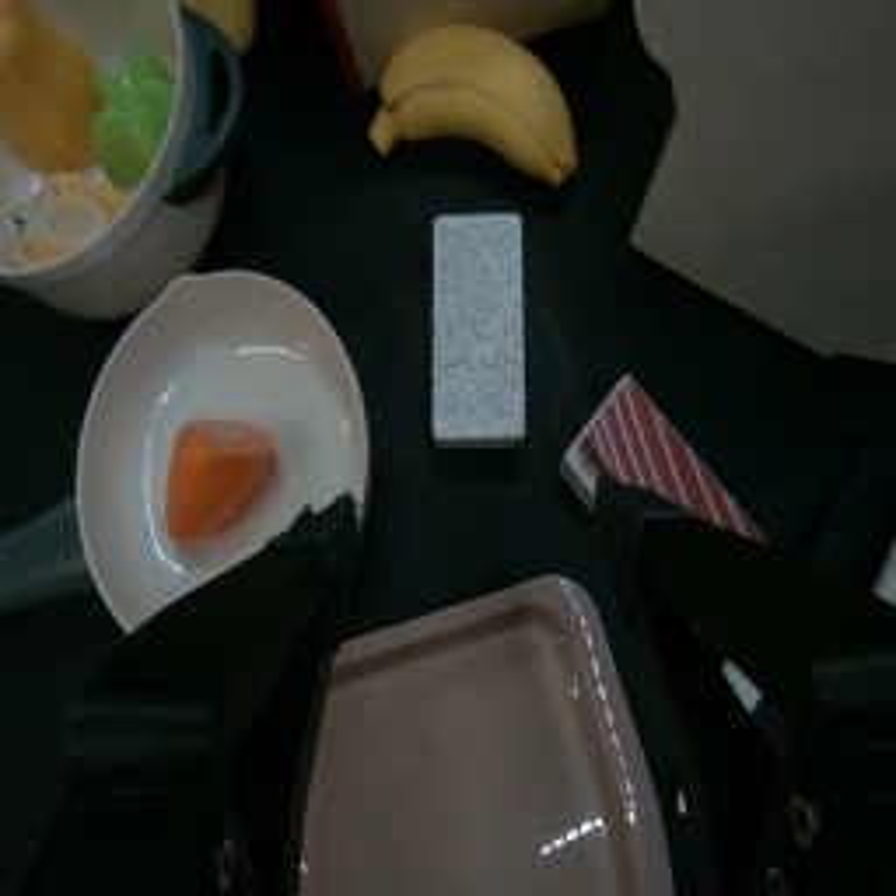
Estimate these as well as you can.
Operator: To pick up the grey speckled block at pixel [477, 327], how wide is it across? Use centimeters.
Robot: Roughly 3.2 centimeters.
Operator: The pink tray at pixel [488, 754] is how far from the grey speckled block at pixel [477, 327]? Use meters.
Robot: Roughly 0.111 meters.
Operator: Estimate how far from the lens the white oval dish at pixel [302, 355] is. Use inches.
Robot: Roughly 8.1 inches.
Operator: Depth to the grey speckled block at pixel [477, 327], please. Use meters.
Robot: Roughly 0.197 meters.
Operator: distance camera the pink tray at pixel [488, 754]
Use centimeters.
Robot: Roughly 18.6 centimeters.
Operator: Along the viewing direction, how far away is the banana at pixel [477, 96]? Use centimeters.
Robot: Roughly 20.0 centimeters.
